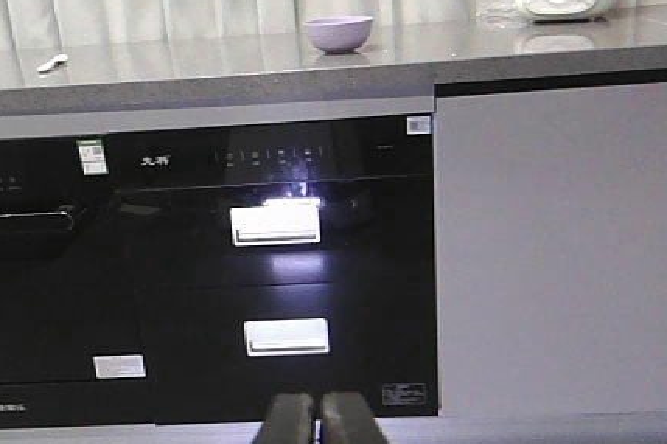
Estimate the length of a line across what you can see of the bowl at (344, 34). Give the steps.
Physical size: about 11.0 cm
Edge pixels: (307, 34), (367, 34)
Size in the image = 367 - 307 = 60 px
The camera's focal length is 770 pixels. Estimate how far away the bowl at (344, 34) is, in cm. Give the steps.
Depth = focal length * physical size / size in the image = 770 * 11.0 / 60 = 141.2 cm
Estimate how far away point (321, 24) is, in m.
1.483
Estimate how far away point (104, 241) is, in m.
1.444
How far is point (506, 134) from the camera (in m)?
1.315
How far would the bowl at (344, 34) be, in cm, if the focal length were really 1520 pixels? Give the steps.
Depth = focal length * physical size / size in the image = 1520 * 11.0 / 60 = 278.7 cm
